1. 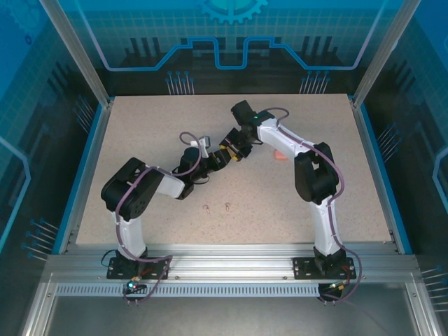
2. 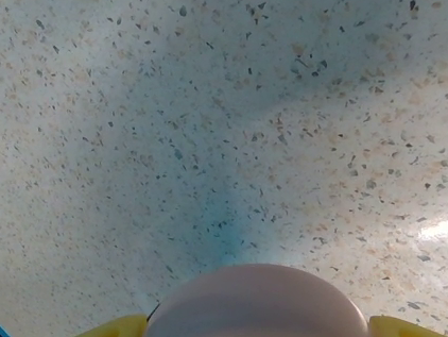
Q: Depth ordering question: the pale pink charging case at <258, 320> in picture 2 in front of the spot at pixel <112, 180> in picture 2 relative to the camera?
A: yep
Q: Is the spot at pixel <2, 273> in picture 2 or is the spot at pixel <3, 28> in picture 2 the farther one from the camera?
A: the spot at pixel <2, 273> in picture 2
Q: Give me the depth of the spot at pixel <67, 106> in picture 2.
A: about 8.4 inches
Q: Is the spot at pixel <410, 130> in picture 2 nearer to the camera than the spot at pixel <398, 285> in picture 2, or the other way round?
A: the spot at pixel <410, 130> in picture 2
